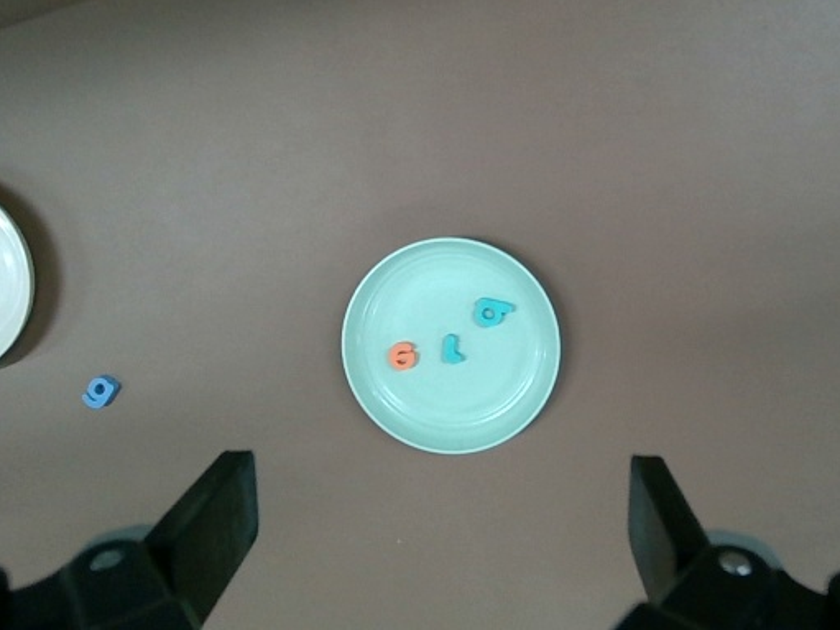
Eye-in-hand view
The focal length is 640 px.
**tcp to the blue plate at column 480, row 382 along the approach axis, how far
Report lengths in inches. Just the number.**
16.5

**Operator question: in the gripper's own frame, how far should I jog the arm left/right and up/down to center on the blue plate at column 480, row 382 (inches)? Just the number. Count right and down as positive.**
[0.2, 4.9]

